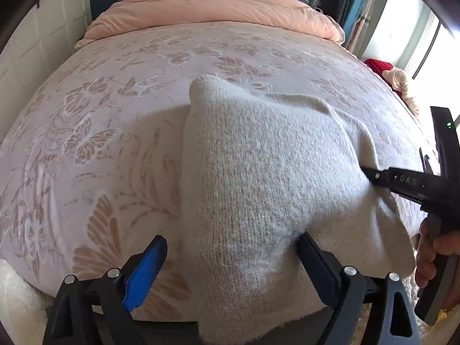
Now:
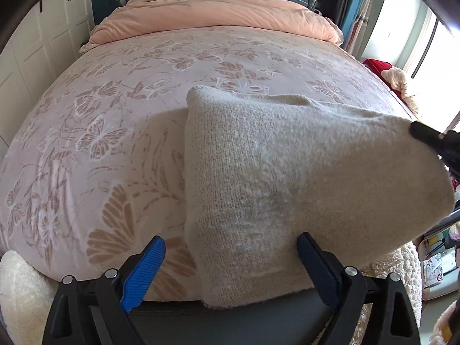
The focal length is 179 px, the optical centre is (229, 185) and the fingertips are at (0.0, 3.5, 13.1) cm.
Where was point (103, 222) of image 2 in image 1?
[88, 237]
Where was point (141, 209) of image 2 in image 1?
[128, 224]
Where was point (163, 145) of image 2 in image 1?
[154, 148]
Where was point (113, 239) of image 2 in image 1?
[98, 257]
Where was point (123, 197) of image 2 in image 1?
[108, 210]
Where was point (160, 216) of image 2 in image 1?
[150, 232]
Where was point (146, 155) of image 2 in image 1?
[135, 160]
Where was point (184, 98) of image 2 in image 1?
[183, 92]
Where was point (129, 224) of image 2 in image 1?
[116, 242]
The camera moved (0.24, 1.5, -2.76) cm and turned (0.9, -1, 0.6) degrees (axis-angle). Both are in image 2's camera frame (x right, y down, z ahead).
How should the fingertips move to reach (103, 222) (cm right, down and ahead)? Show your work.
Same point in image 1: (88, 237)
Lens distortion: too large to triangulate
Depth by eye ≈ 16.5 cm
Right of the camera ≈ -14.6 cm
Down from the camera ≈ 4.2 cm
From the fingertips = (right, down, depth) - fingertips = (-14.6, 4.2, 16.5) - (0.0, 3.5, 13.1) = (-14.6, 0.7, 3.4) cm
Would closing now pinch that exact spot? no
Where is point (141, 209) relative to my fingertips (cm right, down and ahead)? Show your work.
Same point in image 1: (128, 224)
Lens distortion: too large to triangulate
Depth by eye ≈ 17.9 cm
Right of the camera ≈ -9.8 cm
Down from the camera ≈ 2.6 cm
From the fingertips = (right, down, depth) - fingertips = (-9.8, 2.6, 17.9) - (0.0, 3.5, 13.1) = (-9.8, -0.9, 4.8) cm
Would closing now pinch that exact spot? no
